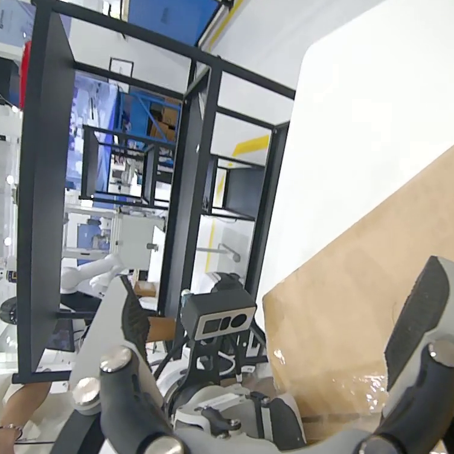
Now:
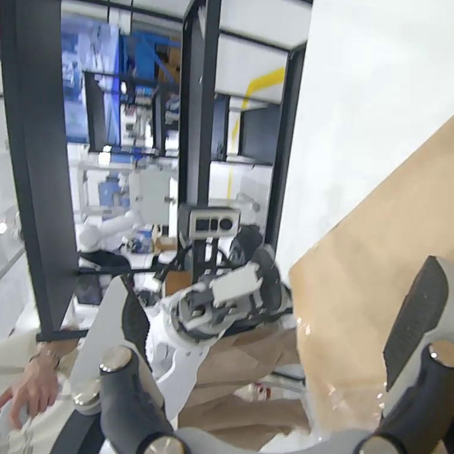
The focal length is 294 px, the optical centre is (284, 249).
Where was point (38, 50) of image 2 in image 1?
[55, 110]
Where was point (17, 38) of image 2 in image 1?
[41, 100]
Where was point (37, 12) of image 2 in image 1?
[59, 78]
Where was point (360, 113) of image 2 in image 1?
[330, 185]
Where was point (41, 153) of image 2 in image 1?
[45, 198]
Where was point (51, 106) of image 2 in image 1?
[58, 157]
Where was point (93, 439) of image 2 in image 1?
on the gripper
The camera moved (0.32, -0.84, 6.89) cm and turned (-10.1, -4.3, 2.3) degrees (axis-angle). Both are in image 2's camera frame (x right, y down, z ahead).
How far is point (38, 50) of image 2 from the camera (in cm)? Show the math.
Same point in image 1: (55, 110)
Lens distortion: too large to triangulate
Estimated depth ≈ 53.5 cm
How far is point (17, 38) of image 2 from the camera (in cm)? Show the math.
Same point in image 1: (41, 100)
Lens distortion: too large to triangulate
Estimated depth ≈ 44.6 cm
